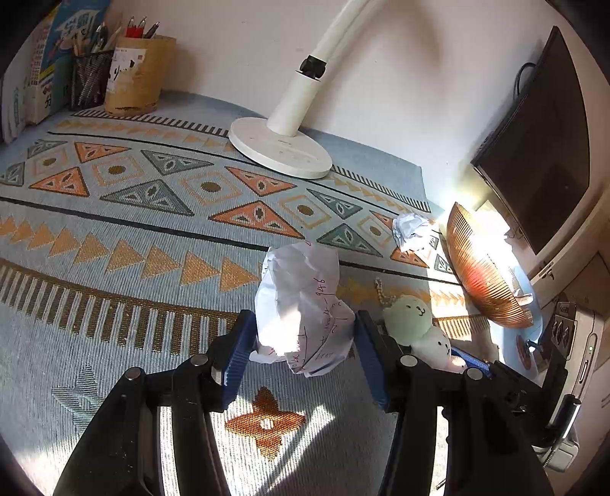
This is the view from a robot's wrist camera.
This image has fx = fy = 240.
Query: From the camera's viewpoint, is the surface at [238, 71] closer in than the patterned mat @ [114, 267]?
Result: nope
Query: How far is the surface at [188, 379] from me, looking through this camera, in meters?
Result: Somewhere near 0.063 m.
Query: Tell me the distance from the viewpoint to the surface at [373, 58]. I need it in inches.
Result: It's about 11.4 in away.
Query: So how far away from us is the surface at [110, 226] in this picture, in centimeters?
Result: About 12.8 cm.
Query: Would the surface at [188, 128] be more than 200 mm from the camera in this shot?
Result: yep
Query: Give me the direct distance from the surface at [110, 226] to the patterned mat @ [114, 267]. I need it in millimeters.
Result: It comes to 38 mm.
